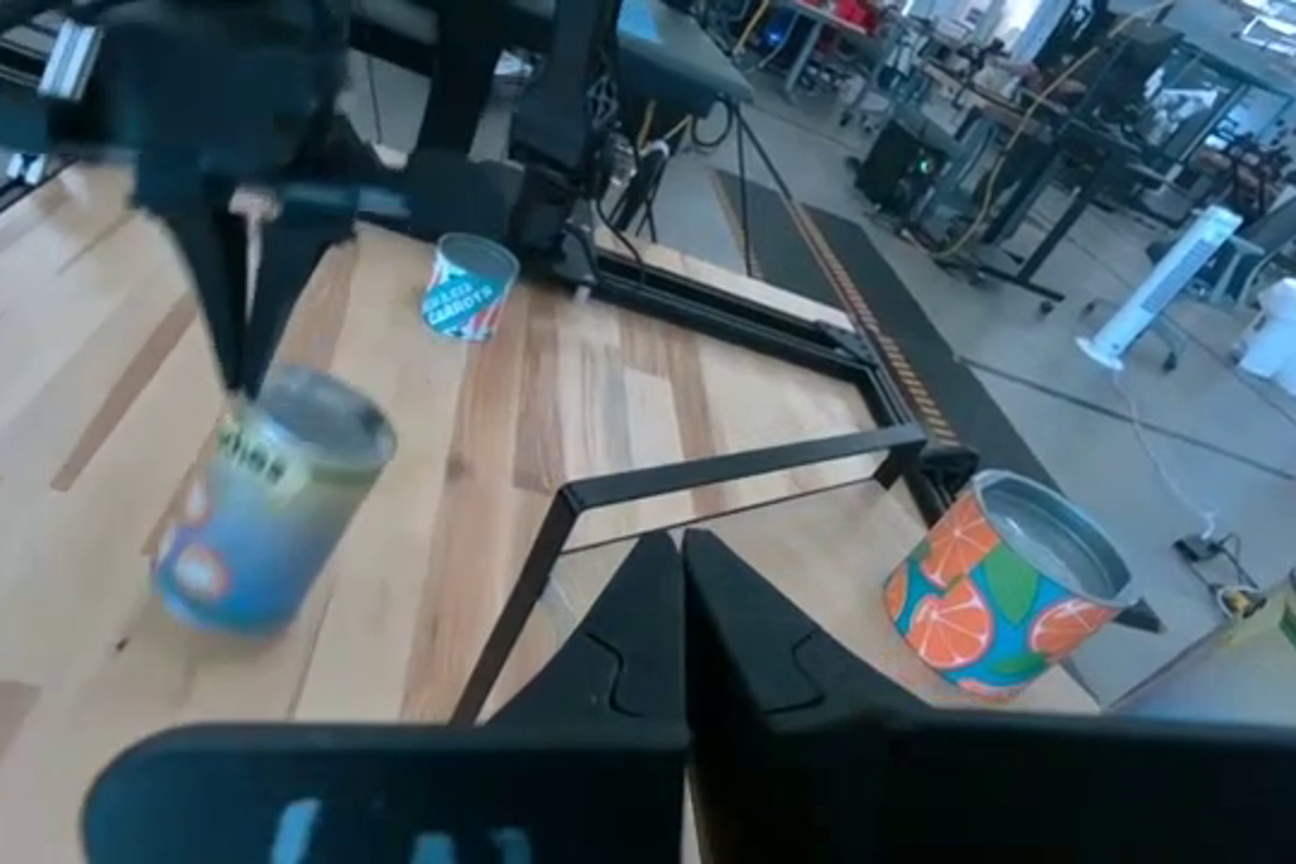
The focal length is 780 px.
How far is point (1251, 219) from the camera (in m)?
4.84
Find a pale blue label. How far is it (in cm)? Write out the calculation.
Pixel: (270, 519)
Edges: (183, 499), (317, 573)
Apparent size = √((317 − 183)² + (573 − 499)²) = 153 px
Physical size ≈ 6.3 cm
Distance from the camera = focal length × physical size / apparent size = 780 × 6.3 / 153 = 32.1 cm
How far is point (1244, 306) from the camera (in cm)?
511.4
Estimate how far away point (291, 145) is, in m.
0.26
